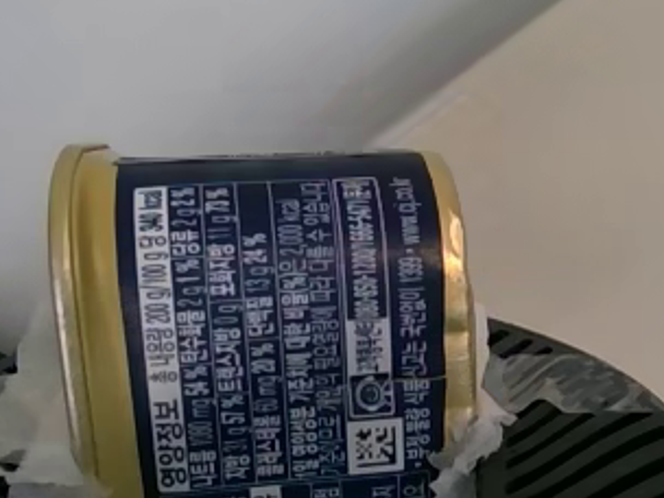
<question>I'm trying to figure out if the point at (x=538, y=210) or the gold-rimmed can near (x=289, y=337) is closer to the camera. Which?</question>
<answer>gold-rimmed can near (x=289, y=337)</answer>
<question>For this image, is the camera closer to the point at (x=555, y=289) or not, when compared with the point at (x=25, y=494)?</question>
<answer>No.</answer>
<question>Estimate, in the real 3D scene, the distance from the point at (x=27, y=16) to the gold-rimmed can near (x=289, y=337). (in millimeters) Number only.</question>
<answer>265</answer>
<question>Find the distance between the point at (x=129, y=451) and the camera. (in millimeters) Number only.</question>
<answer>97</answer>
<question>Looking at this photo, what's the depth of the point at (x=173, y=466) (millimeters)? Number only.</question>
<answer>97</answer>
<question>the depth at the point at (x=27, y=16) (millimeters)? Number only.</question>
<answer>321</answer>
<question>I'm checking: the point at (x=151, y=112) further than 710 mm from the camera?</question>
<answer>No.</answer>
